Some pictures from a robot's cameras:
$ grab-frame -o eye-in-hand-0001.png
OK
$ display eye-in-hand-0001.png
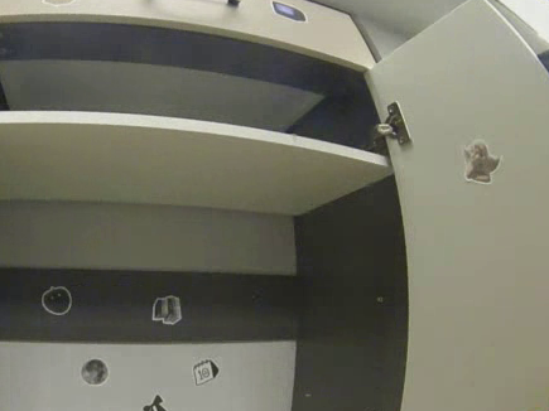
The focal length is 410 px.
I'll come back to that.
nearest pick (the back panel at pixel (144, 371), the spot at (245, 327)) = back panel at pixel (144, 371)
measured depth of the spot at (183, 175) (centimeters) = 46.6
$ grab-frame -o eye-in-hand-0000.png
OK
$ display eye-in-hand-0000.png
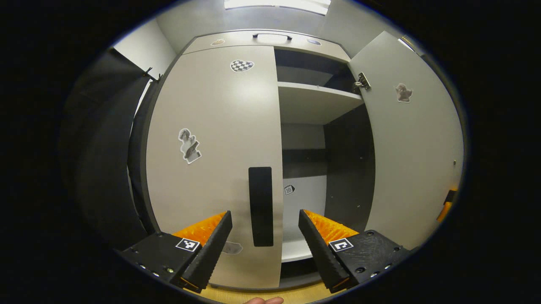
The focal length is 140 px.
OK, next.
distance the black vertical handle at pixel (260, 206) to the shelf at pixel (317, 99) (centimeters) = 28.0
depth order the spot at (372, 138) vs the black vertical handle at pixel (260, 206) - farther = spot at (372, 138)
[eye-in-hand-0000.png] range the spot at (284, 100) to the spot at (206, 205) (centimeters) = 28.8
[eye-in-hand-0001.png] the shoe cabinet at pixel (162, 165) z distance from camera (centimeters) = 42.5
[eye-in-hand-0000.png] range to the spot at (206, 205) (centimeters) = 17.6
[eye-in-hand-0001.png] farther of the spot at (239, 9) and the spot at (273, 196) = spot at (273, 196)
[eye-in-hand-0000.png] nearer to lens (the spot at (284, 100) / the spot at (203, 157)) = spot at (203, 157)
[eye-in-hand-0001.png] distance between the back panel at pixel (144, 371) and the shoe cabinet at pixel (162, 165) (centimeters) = 33.6
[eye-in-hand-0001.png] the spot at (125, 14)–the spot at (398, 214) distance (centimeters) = 36.5
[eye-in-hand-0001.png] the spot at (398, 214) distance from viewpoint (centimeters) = 46.4
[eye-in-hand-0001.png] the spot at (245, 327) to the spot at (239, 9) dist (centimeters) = 49.4
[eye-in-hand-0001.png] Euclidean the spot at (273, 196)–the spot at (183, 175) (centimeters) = 14.4
